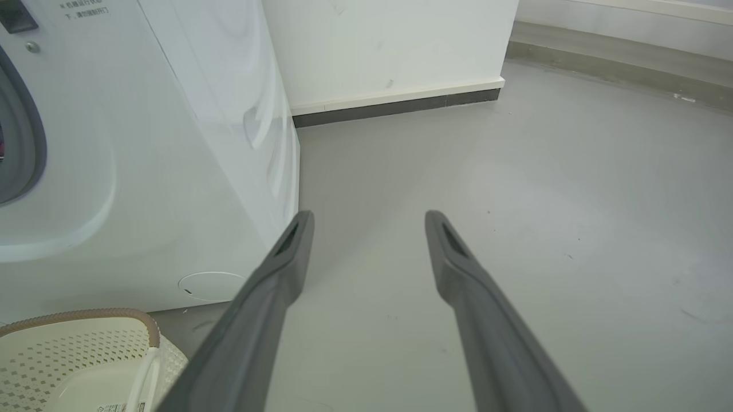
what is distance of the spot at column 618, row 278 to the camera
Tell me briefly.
The camera is 20.9 inches from the spot at column 618, row 278.

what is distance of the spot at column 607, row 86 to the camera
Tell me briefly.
The camera is 40.0 inches from the spot at column 607, row 86.

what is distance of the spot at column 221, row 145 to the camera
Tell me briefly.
The camera is 11.6 inches from the spot at column 221, row 145.

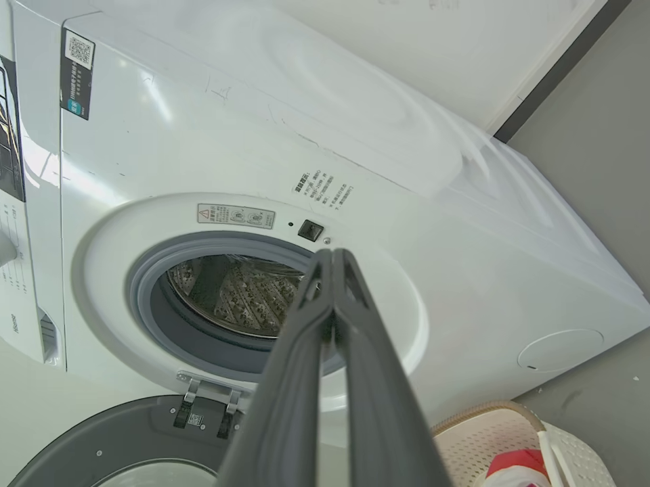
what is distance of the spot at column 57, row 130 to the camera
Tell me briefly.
The camera is 11.3 inches from the spot at column 57, row 130.

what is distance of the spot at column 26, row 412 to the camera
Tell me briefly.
The camera is 34.5 inches from the spot at column 26, row 412.

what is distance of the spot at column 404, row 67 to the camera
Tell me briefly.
The camera is 31.2 inches from the spot at column 404, row 67.

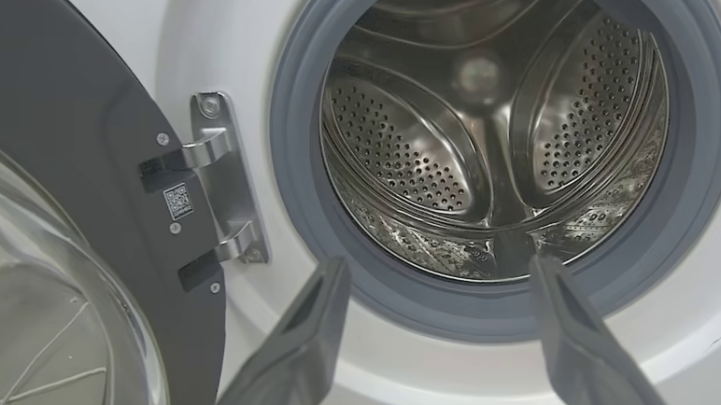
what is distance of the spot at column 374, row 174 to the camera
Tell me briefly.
The camera is 31.8 inches from the spot at column 374, row 174.

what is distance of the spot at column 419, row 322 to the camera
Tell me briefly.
The camera is 16.2 inches from the spot at column 419, row 322.

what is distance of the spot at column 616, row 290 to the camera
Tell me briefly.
The camera is 14.0 inches from the spot at column 616, row 290.

